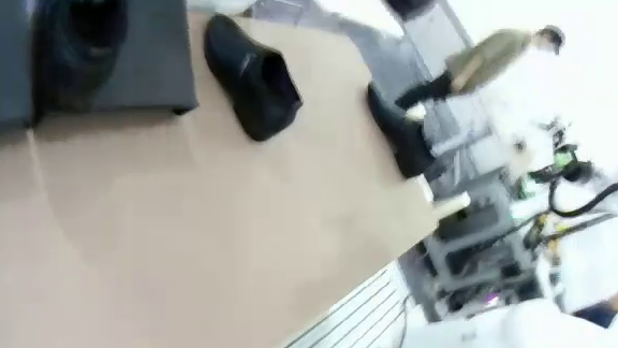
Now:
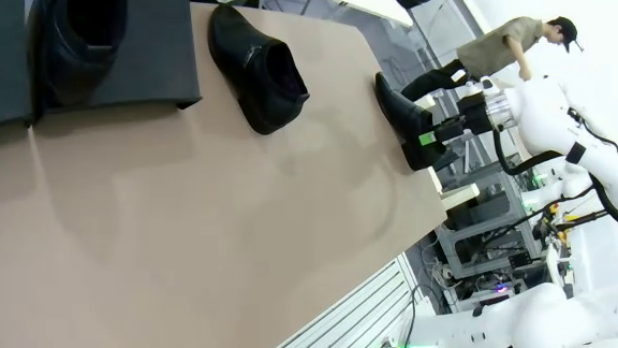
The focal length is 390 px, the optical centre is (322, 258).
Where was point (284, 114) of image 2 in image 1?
[279, 122]
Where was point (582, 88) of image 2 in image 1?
[571, 99]
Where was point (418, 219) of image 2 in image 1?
[410, 226]
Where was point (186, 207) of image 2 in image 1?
[182, 213]
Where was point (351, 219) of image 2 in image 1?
[344, 227]
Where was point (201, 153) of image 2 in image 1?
[197, 159]
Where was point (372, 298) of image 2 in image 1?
[365, 306]
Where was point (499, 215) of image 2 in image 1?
[489, 226]
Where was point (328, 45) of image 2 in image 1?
[322, 56]
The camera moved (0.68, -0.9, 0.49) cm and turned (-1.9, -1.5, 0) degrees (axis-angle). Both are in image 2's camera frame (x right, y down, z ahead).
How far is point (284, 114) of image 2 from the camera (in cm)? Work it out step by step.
Same point in image 1: (279, 122)
Lens distortion: too large to triangulate
Estimated depth: about 56.7 cm
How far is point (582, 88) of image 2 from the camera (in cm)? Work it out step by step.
Same point in image 1: (571, 99)
Lens distortion: too large to triangulate
Estimated depth: about 276.7 cm
